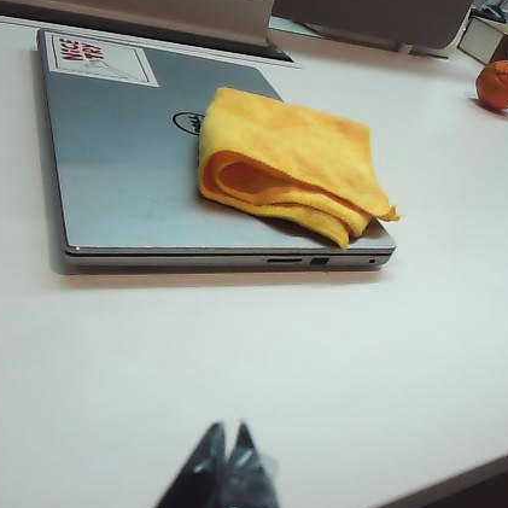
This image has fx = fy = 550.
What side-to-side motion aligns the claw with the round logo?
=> Left 7.3 cm
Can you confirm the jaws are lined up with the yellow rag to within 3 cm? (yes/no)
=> No
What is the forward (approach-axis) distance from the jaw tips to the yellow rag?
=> About 28.9 cm
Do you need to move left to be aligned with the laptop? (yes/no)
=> Yes
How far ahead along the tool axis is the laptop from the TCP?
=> About 37.5 cm
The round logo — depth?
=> About 45.7 cm
